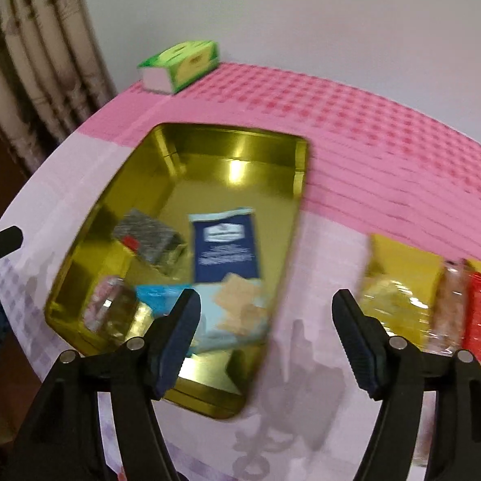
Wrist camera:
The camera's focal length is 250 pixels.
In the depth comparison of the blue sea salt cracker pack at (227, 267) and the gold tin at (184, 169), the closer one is the blue sea salt cracker pack.
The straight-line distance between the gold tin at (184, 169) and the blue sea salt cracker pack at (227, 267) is 14.0 centimeters.
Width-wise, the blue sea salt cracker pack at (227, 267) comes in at 5.1 centimeters.
